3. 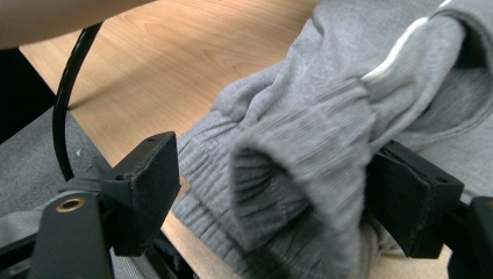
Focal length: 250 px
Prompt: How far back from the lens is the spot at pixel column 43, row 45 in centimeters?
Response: 36.4 centimetres

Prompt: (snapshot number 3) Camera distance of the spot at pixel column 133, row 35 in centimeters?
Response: 32.4 centimetres

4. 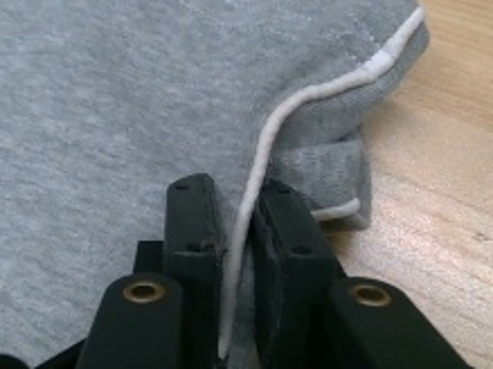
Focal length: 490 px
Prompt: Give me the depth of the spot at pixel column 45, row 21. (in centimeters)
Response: 12.4 centimetres

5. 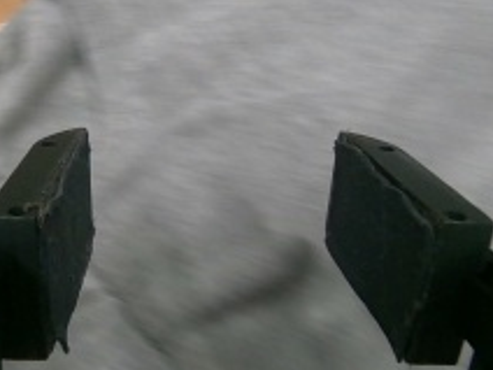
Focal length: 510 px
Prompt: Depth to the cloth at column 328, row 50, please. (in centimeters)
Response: 18.0 centimetres

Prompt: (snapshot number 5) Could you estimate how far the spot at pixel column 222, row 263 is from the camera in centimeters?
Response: 13.9 centimetres

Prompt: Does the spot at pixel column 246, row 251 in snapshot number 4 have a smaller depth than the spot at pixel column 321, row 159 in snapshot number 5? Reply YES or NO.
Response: YES

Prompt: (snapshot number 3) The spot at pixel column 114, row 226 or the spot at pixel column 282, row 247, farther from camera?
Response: the spot at pixel column 282, row 247

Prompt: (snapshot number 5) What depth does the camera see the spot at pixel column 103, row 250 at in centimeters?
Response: 13.8 centimetres

